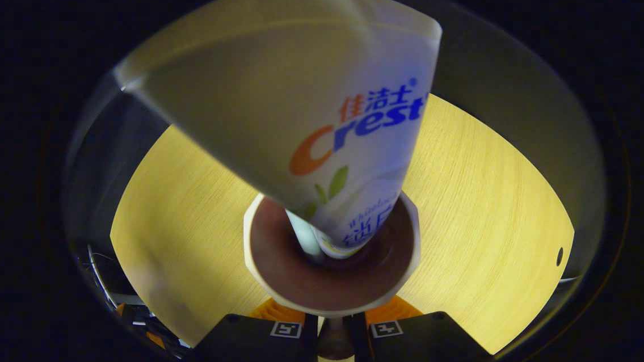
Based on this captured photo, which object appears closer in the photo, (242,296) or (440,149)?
(242,296)

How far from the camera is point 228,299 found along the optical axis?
165 millimetres

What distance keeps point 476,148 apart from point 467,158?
0.038 m

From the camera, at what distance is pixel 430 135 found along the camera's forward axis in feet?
0.762

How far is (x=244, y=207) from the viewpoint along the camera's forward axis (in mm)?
215

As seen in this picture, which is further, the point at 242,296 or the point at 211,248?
the point at 211,248

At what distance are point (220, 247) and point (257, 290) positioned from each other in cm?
8.0

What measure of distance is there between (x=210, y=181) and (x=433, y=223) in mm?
310

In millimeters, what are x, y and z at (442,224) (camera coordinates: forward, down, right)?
(178, 58, 144)

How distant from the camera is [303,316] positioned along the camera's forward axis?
7.4 centimetres

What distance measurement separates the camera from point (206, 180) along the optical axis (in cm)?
24.2

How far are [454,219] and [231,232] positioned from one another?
282 mm

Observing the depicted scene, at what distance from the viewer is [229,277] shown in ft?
0.586

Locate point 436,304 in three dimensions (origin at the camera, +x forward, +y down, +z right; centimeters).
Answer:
(13.5, 16.4, 13.5)

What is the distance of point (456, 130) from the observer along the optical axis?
232 mm

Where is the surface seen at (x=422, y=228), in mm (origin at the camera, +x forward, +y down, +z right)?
(180, 61, 115)

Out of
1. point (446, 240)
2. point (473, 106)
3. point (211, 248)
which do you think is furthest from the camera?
point (473, 106)

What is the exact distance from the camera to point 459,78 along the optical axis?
188 mm

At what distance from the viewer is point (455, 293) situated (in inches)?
5.33

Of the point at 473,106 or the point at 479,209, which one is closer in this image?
the point at 479,209

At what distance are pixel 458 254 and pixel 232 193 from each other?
0.305 metres

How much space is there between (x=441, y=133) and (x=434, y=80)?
126 millimetres

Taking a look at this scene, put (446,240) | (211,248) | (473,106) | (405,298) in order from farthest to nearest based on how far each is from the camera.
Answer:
(473,106)
(211,248)
(446,240)
(405,298)
